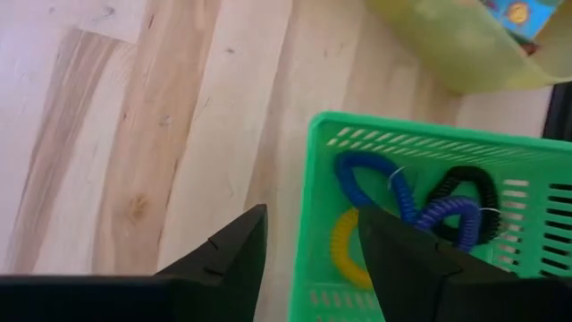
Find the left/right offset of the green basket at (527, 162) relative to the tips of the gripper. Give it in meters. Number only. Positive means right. 0.128
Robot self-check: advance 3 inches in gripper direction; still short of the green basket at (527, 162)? nope
